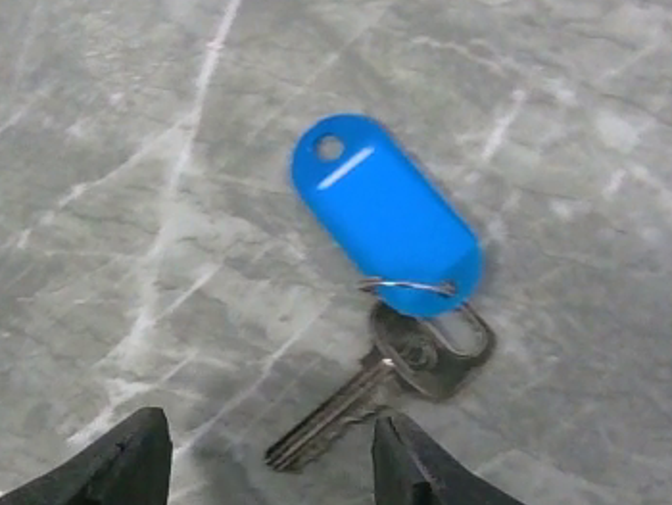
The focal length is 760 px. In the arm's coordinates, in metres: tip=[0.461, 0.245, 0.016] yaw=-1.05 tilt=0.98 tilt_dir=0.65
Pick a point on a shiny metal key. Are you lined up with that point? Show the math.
Shiny metal key: pixel (411, 358)
Where the gripper would land, going straight down: (293, 418)
Offset right in the picture ≈ 0.024 m
Offset up in the picture ≈ 0.012 m
Picture right, in the arm's axes = (cos(yaw), sin(yaw)) = (cos(-1.05), sin(-1.05)) = (0.498, -0.867)
Picture up, in the arm's axes = (-sin(yaw), cos(yaw)) = (0.867, 0.498)
Move = offset right × picture right + offset up × picture up = 0.024 × (0.498, -0.867) + 0.012 × (0.867, 0.498) = (0.022, -0.015) m
Goal = tip + move = (0.461, 0.245) + (0.022, -0.015) = (0.483, 0.230) m
Distance to move = √(0.022² + (-0.015)²) = 0.027 m
Lined up (within 0.02 m)? 0.027 ≥ 0.02, so no
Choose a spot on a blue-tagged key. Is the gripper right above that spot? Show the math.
Blue-tagged key: pixel (373, 200)
Where the gripper would land, going straight down: (293, 418)
Offset right in the picture ≈ 0.018 m
Offset up in the picture ≈ 0.044 m
Picture right, in the arm's axes = (cos(yaw), sin(yaw)) = (cos(-1.05), sin(-1.05)) = (0.498, -0.867)
Picture up, in the arm's axes = (-sin(yaw), cos(yaw)) = (0.867, 0.498)
Move = offset right × picture right + offset up × picture up = 0.018 × (0.498, -0.867) + 0.044 × (0.867, 0.498) = (0.047, 0.006) m
Goal = tip + move = (0.461, 0.245) + (0.047, 0.006) = (0.508, 0.251) m
Distance to move = √(0.047² + 0.006²) = 0.047 m
Lined up (within 0.02 m)? 0.047 ≥ 0.02, so no
